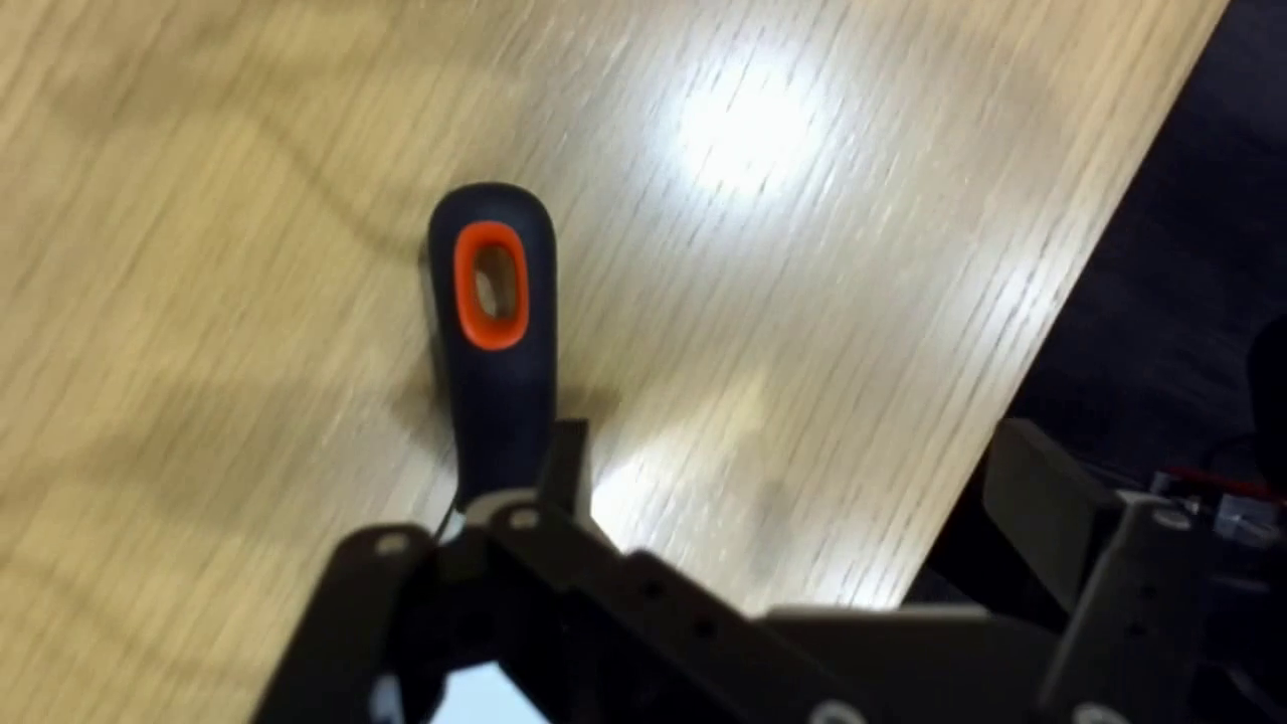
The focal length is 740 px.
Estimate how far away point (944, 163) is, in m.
0.27
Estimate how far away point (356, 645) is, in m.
0.09
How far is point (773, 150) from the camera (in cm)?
25.8
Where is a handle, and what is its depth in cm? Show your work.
Pixel: (489, 217)
Edge pixels: (443, 349), (556, 336)
Size in pixels = √((556 − 443)² + (349 − 336)²) = 114 px
Real size ≈ 3.1 cm
Distance = focal length × real size / size in pixels = 740 × 3.1 / 114 = 20.1 cm
